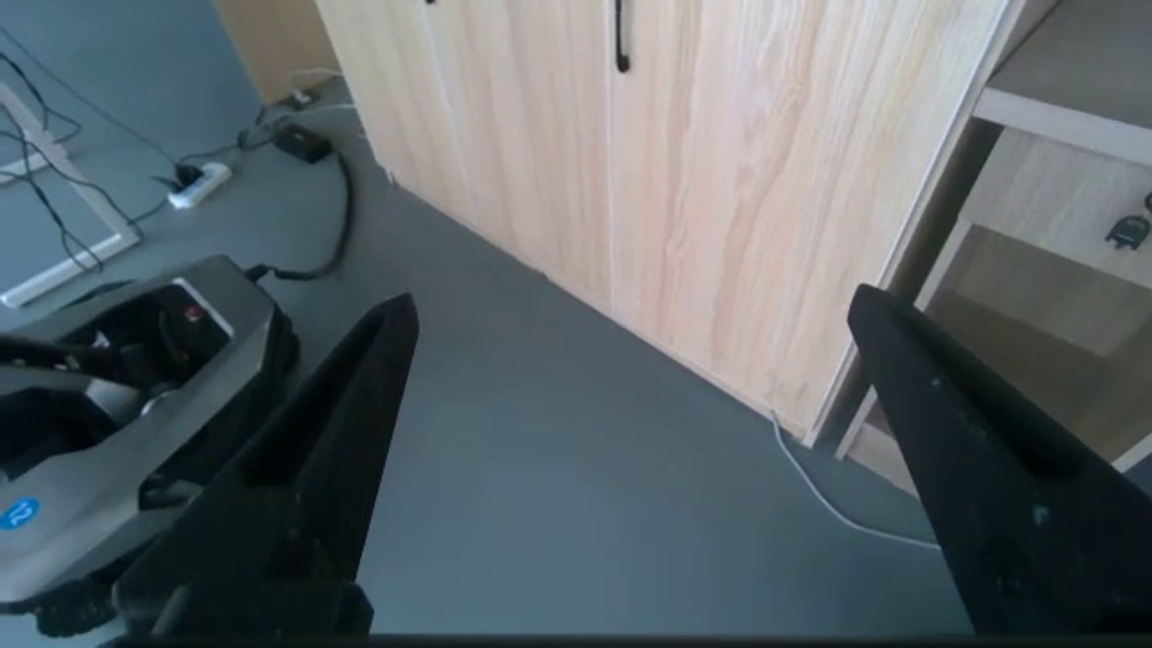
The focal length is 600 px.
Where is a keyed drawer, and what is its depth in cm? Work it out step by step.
Location: (1053, 197)
Opposite edges: (1056, 252), (1092, 154)
Span in pixels = sqrt((1092 - 1056)**2 + (252 - 154)**2) = 104 px
Physical span ~ 9.9 cm
Depth = focal length * physical span / span in pixels = 600 * 9.9 / 104 = 57.1 cm
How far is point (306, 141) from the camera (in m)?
1.545
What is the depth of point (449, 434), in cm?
107.2
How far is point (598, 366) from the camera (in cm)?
114.7
